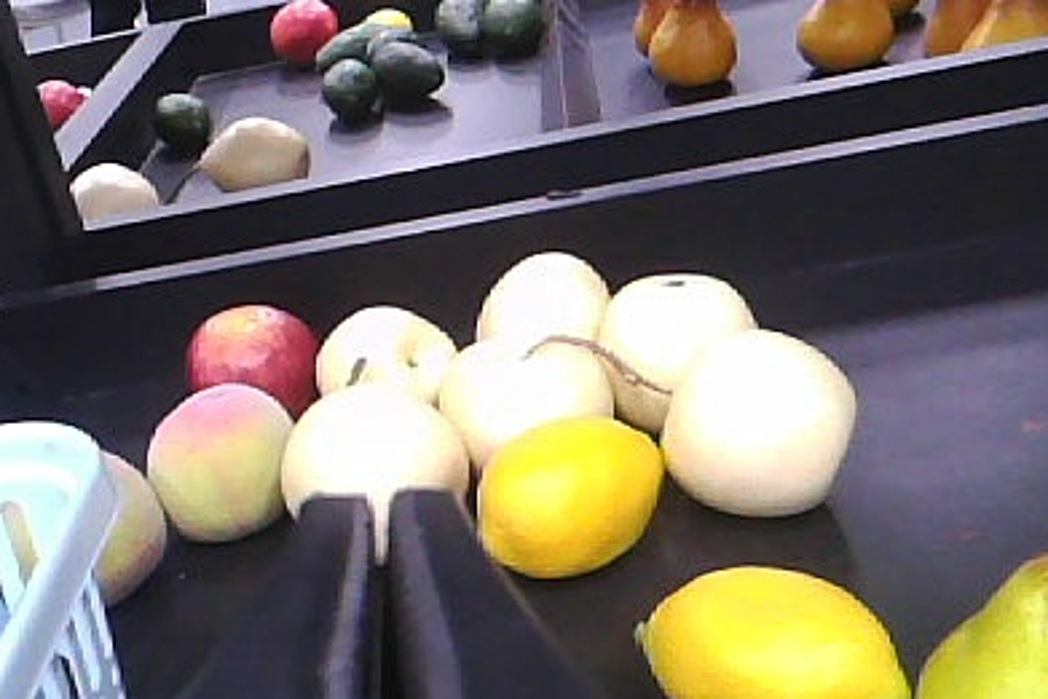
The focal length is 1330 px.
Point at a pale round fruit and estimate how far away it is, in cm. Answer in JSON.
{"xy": [376, 445], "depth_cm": 58.7}
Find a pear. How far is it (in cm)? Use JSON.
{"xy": [1046, 676], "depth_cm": 38.2}
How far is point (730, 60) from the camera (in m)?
1.143
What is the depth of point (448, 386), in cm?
64.6
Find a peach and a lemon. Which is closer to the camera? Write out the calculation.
Peach: pixel (221, 464), depth: about 63.9 cm
Lemon: pixel (569, 496), depth: about 55.4 cm
Comparison: 55.4 < 63.9
Closer to the camera: lemon
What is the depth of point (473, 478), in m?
0.634
